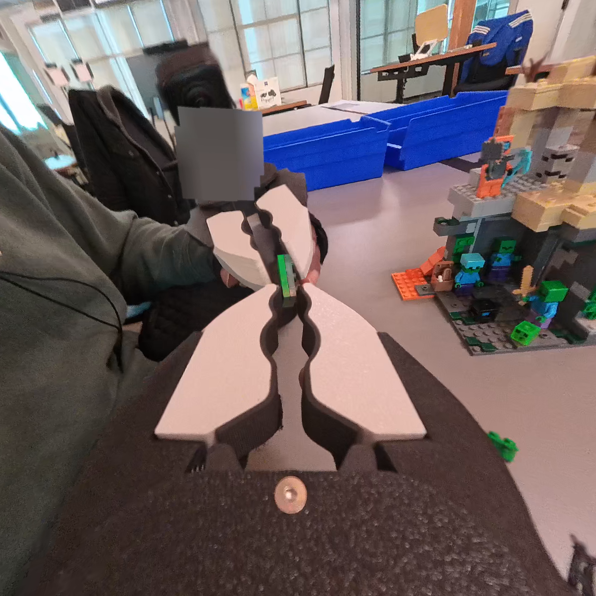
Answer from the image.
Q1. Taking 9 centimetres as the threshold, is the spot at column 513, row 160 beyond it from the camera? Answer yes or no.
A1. Yes.

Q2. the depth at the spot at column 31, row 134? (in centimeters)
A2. 397.9 centimetres.

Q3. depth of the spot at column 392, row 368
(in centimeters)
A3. 8.1 centimetres.

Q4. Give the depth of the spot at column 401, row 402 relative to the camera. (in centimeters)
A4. 7.1 centimetres.

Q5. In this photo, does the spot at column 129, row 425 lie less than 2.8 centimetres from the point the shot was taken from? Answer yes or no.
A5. No.

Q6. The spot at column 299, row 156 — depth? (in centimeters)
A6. 57.7 centimetres.

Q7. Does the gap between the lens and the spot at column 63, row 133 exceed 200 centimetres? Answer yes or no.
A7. Yes.

